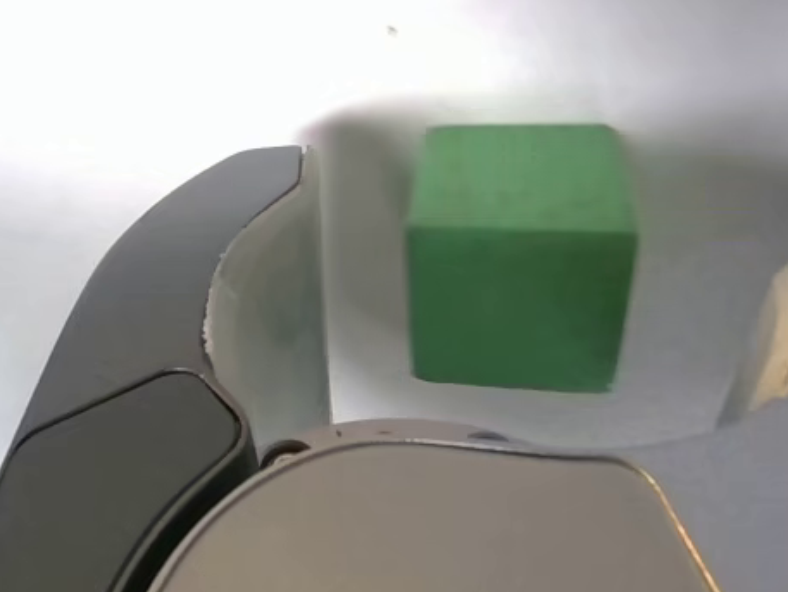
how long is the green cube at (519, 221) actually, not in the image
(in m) 0.053m
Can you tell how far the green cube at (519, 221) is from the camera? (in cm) 11.2cm
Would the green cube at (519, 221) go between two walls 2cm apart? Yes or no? No
